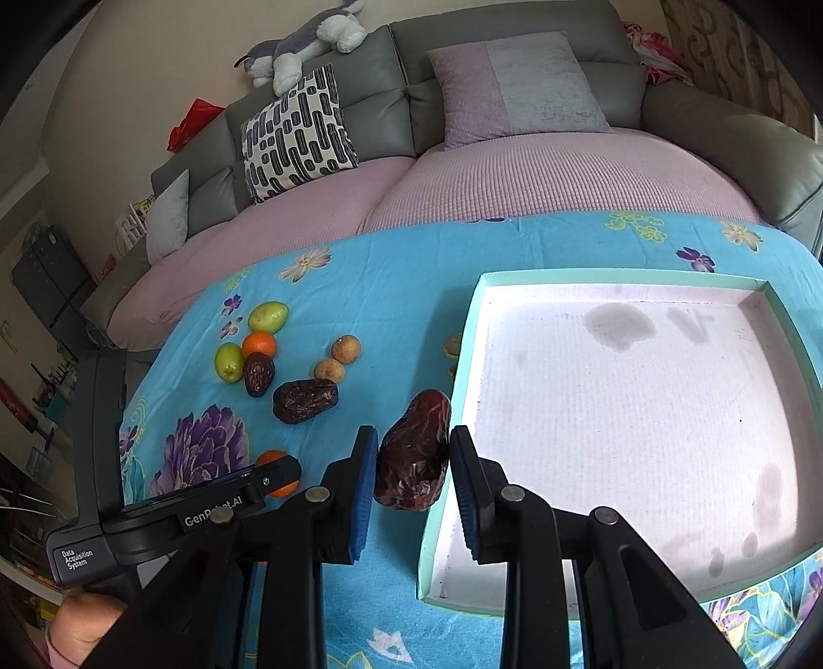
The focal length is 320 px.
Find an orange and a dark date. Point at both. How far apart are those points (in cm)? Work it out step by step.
Orange: at (258, 342), depth ~ 30.5 cm
Dark date: at (298, 400), depth ~ 23.4 cm
Offset in the image plane ~ 8.7 cm
Depth offset = 30.5 - 23.4 = 7.1 cm
Distance = sqrt(offset in the image plane**2 + depth offset**2) = sqrt(8.7**2 + 7.1**2) = 11.2 cm
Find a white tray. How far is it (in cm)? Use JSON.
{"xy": [658, 395], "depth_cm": 16.1}
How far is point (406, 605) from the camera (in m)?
0.136
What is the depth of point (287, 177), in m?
0.779
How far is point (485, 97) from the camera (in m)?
0.534
